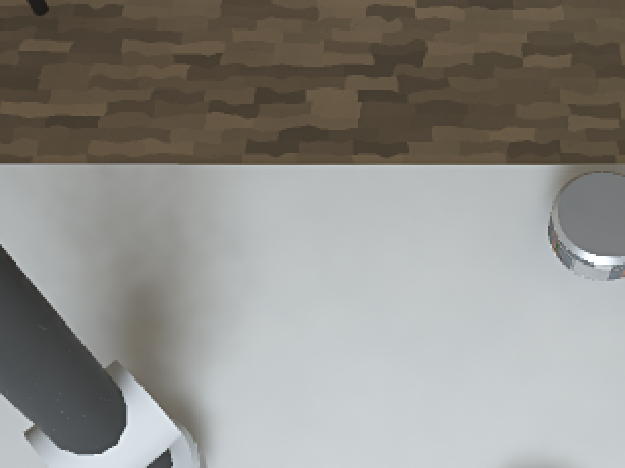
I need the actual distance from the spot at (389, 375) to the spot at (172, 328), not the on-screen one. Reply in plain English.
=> It comes to 17.3 cm.
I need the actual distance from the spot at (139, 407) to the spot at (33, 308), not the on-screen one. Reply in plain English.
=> It comes to 12.5 cm.
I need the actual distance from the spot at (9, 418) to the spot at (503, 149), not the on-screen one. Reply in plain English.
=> It comes to 108.5 cm.
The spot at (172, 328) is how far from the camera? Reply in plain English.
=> I'd say 77.5 cm.
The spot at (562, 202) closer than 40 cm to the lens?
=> no
